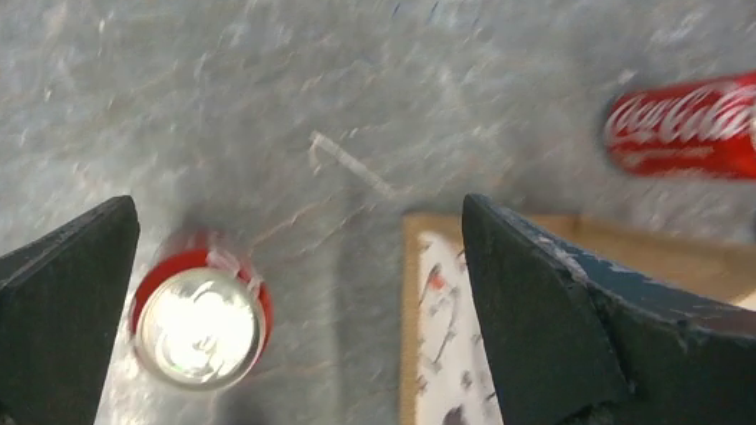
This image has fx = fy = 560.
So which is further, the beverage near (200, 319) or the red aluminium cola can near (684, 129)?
The red aluminium cola can, I'd say.

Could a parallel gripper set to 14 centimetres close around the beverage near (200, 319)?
yes

